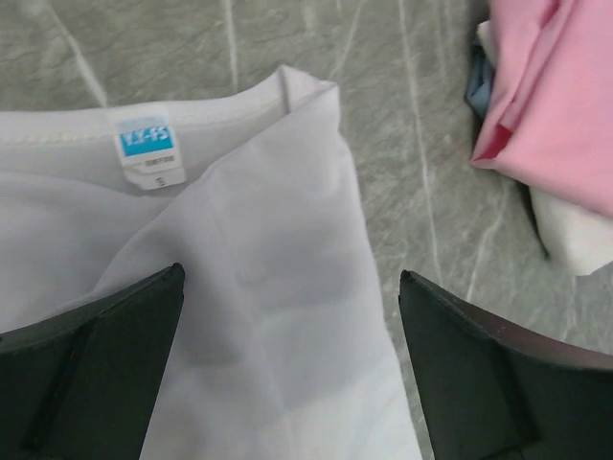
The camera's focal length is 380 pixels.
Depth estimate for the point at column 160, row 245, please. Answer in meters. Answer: 0.146 m.
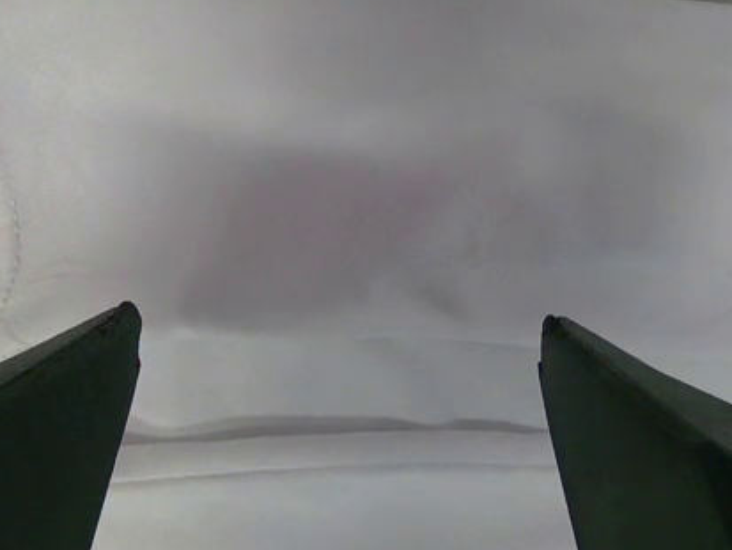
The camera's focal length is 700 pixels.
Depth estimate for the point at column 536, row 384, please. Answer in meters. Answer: 0.219 m.
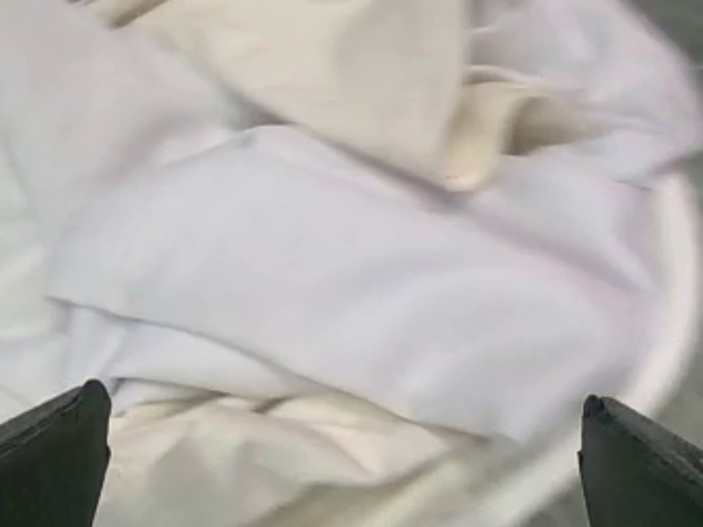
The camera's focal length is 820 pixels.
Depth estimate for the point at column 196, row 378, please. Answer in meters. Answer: 0.213 m.
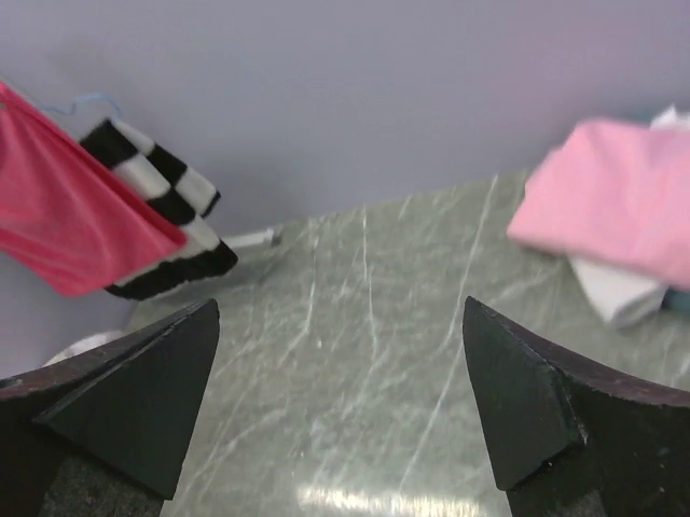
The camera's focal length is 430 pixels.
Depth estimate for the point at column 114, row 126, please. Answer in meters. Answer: 0.580 m.
